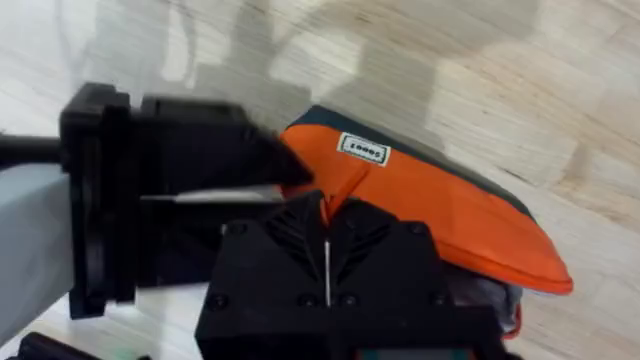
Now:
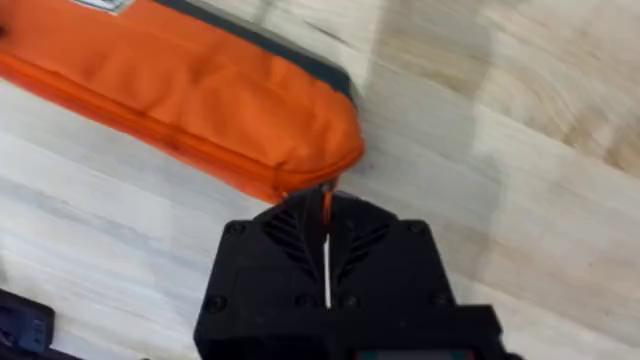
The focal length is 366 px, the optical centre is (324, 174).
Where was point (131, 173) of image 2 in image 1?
hidden
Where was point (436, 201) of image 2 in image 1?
[589, 310]
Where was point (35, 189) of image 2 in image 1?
hidden
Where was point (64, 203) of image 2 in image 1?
hidden
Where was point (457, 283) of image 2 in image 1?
out of view
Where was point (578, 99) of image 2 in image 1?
out of view
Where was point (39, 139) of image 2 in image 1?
hidden
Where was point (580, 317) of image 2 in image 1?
out of view
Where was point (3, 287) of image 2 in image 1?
out of view
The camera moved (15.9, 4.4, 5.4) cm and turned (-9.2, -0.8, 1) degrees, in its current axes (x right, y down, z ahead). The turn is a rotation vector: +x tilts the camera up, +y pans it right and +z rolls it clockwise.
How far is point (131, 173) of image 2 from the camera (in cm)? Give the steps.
In image 1: hidden, so can't triangulate
Depth ≈ 30.9 cm
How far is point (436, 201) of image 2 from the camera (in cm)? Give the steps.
In image 1: (589, 310)
Lens distortion: small
With the camera's turn undone = (589, 310) rotated by (9.2, 0.8, -1) degrees = (587, 243)
Parallax in x = 587 − 436 = 151 px
Pixels from centre = 587 − 324 = 263 px
Depth = (focal length × move right − pixels from centre × move ahead) ÷ parallax = (366 × 15.9 − 263 × 5.4) ÷ 151 = (5819.4 − 1420.2) ÷ 151 = 4399.2 ÷ 151 = 29.1 cm
